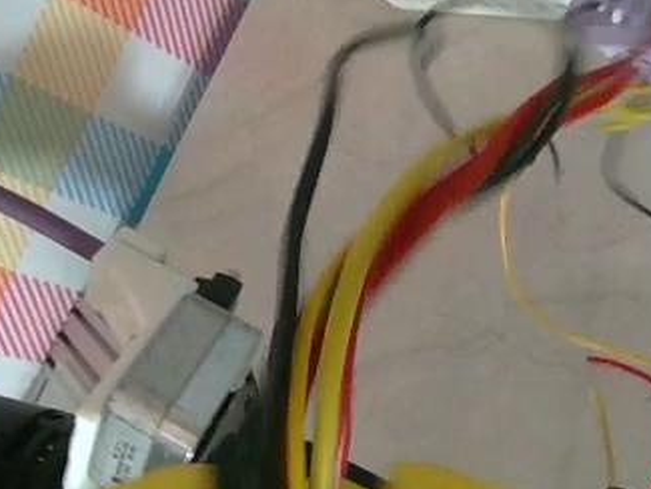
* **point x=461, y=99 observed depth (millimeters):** 526
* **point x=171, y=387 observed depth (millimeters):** 179
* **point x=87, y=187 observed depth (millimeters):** 776
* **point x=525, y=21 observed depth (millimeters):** 509
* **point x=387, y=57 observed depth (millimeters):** 591
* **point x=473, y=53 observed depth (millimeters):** 531
